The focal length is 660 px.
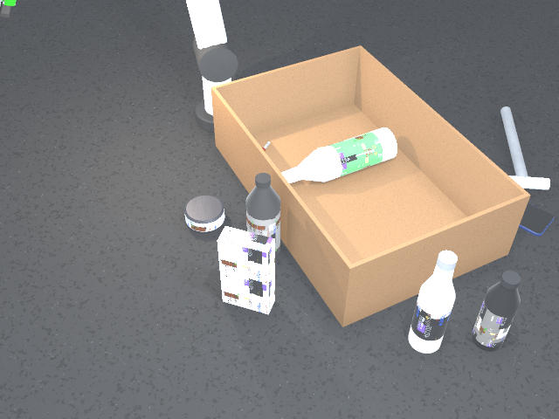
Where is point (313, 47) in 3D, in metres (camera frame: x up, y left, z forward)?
(0.477, -0.099, 1.929)

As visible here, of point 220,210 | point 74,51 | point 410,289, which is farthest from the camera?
point 74,51

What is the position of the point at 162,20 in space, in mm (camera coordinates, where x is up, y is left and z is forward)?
(587, 365, 2036)

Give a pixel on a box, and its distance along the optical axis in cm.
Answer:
[247,269], 117.2 cm

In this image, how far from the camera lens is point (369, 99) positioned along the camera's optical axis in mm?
1648

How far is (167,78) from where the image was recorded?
5.932 feet

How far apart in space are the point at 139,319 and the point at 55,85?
0.843 m

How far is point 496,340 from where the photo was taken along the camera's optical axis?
3.832 feet

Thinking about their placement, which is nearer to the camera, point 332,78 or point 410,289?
point 410,289

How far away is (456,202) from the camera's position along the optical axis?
57.12 inches

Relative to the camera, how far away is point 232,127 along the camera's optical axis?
1.435 metres

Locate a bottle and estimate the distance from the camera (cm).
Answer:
(497, 312), 111.5 cm

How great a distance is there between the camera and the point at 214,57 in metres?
1.495

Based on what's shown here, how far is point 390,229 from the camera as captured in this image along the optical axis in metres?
1.404

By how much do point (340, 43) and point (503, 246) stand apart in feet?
2.907

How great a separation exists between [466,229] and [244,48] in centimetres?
98.5

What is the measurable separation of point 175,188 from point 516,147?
32.07 inches

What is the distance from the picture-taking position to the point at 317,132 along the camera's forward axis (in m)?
1.640

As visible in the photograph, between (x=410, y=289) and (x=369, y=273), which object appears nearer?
(x=369, y=273)
